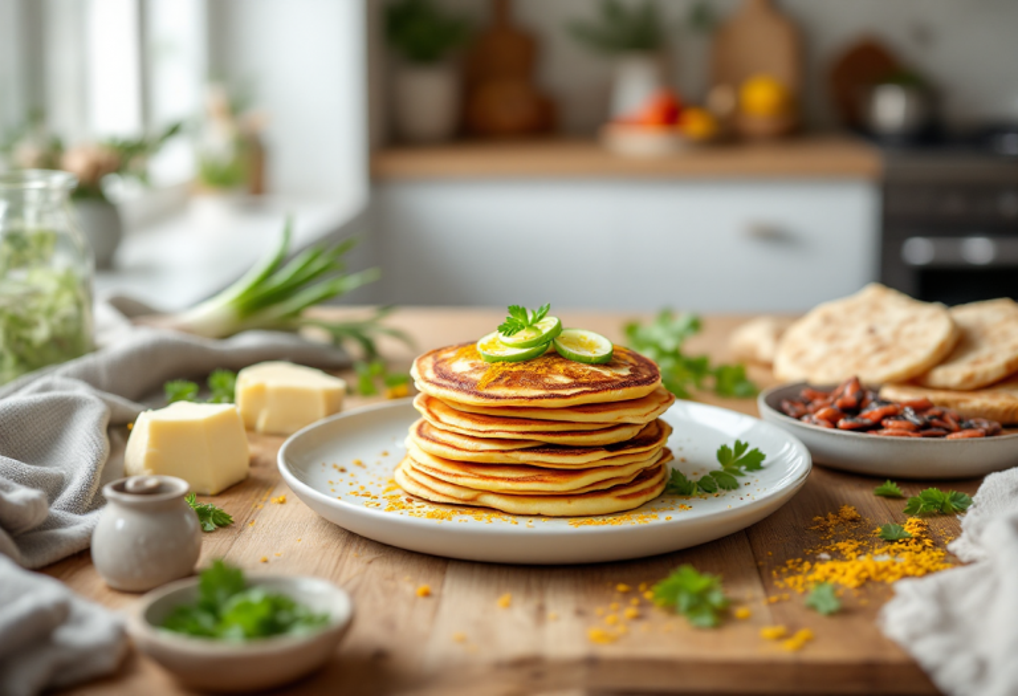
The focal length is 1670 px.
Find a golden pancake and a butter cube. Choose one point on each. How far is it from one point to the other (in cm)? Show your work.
Golden pancake: at (536, 501), depth ≈ 81.5 cm
Butter cube: at (191, 446), depth ≈ 88.3 cm
Offset in the image plane ≈ 18.2 cm
Depth offset = 88.3 - 81.5 = 6.8 cm
Straight-line distance = √(offset in the image plane² + depth offset²) = √(18.2² + 6.8²) = 19.4 cm
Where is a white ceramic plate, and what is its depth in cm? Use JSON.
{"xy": [533, 536], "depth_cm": 76.1}
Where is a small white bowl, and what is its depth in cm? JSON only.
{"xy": [241, 655], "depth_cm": 66.3}
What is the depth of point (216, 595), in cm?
70.0
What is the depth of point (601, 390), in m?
0.816
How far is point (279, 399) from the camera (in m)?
1.004
